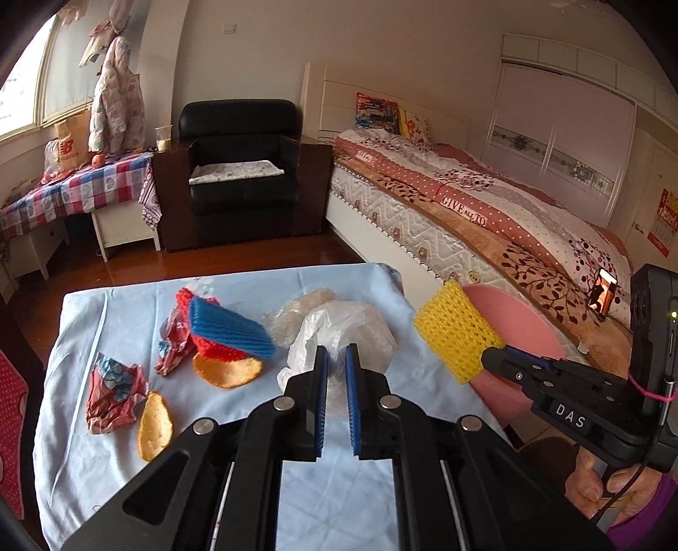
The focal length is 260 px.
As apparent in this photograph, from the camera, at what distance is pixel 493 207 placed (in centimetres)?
66.2

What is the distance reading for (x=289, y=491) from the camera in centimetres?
16.4

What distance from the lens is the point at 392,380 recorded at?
0.27m

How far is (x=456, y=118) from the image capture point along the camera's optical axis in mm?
2057

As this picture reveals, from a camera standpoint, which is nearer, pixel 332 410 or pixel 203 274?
pixel 332 410

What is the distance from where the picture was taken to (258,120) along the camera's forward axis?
1394 millimetres

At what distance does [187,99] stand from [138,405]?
1.90 metres

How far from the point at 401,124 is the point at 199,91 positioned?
1550 mm

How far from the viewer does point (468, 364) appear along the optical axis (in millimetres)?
192

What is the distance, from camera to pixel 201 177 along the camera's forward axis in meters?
1.05

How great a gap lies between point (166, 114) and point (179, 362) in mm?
1788

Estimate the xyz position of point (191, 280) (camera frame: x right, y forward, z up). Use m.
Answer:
(-0.204, 0.326, 0.011)

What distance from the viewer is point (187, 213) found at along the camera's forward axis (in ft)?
3.59

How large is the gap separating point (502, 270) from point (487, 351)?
1.774ft

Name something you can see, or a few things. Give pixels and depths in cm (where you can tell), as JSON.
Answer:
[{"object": "black armchair", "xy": [243, 194], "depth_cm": 115.2}, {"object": "blue tablecloth", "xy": [106, 314]}, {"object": "crumpled white plastic bag", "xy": [345, 331], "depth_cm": 12.4}, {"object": "bed", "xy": [487, 212], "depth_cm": 67.0}]

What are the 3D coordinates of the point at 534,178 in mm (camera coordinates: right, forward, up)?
(2139, 2062, 1193)

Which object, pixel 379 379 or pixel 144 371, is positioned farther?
pixel 144 371

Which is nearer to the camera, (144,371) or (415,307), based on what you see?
(144,371)
